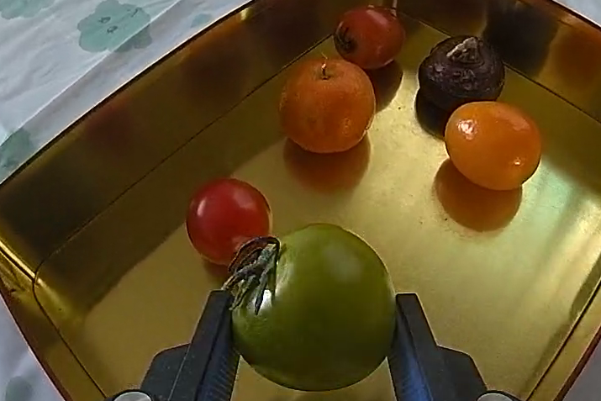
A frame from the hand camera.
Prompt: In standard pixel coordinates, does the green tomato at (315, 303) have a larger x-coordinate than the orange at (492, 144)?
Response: no

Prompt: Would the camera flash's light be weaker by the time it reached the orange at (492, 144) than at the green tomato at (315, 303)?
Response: yes

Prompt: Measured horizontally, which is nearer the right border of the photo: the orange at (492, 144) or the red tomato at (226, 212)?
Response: the orange

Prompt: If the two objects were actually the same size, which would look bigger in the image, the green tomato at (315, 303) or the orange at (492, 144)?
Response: the green tomato

